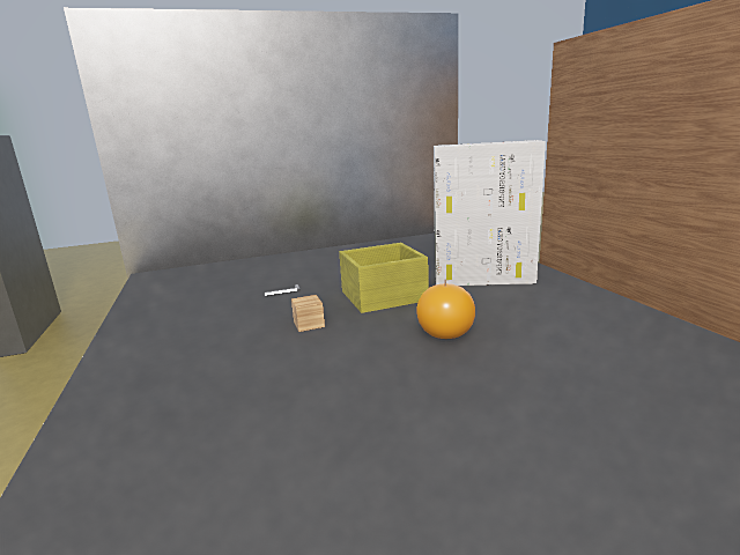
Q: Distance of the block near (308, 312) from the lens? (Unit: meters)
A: About 0.715 m from the camera.
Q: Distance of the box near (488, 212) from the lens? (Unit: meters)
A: About 0.830 m from the camera.
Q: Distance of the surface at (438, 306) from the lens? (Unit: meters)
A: About 0.630 m from the camera.
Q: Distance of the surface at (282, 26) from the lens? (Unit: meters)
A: About 1.045 m from the camera.
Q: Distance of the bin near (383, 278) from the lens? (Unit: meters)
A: About 0.774 m from the camera.
